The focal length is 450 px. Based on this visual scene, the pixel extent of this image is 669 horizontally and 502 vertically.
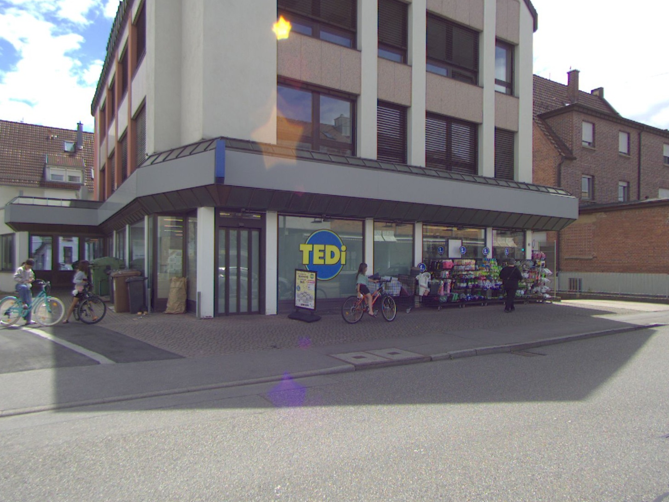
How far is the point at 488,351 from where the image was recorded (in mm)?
8692

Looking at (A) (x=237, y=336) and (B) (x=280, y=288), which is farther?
(B) (x=280, y=288)

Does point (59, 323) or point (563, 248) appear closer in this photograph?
point (59, 323)

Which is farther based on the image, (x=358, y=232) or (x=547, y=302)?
(x=547, y=302)

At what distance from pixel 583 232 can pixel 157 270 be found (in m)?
21.9

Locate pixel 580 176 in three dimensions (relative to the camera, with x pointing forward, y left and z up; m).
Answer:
(29.79, -15.35, 4.49)

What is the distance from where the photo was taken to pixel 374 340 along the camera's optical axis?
29.0ft

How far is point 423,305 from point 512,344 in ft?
14.8

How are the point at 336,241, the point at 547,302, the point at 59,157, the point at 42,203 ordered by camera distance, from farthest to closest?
the point at 59,157
the point at 42,203
the point at 547,302
the point at 336,241

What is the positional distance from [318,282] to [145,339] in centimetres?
532

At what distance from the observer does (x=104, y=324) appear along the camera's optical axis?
346 inches

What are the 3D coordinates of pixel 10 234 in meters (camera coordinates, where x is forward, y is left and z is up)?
(18.96, 14.28, 0.71)

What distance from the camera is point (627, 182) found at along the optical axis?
98.4 feet

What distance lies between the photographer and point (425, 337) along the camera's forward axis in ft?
30.1

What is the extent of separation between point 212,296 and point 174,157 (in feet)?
10.6

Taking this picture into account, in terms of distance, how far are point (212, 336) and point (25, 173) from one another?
32923mm

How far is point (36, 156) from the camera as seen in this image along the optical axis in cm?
3452

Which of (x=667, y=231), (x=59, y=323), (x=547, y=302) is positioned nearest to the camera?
(x=59, y=323)

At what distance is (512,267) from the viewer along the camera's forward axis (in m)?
13.9

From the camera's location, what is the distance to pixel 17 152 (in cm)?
3395

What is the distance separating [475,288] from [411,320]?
499 centimetres

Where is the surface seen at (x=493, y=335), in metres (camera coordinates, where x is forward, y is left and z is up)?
(9.71, -3.30, -1.70)

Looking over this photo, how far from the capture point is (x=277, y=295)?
11.6 metres
